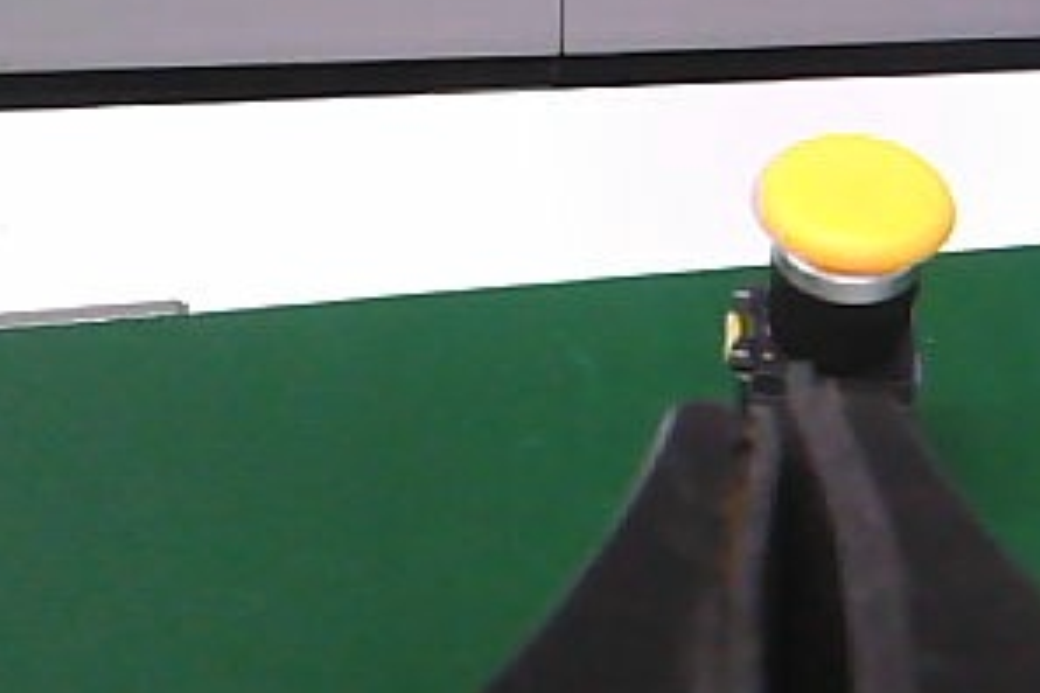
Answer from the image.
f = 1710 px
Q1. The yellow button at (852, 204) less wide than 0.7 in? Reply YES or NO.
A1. NO

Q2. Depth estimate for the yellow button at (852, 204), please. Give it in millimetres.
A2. 334

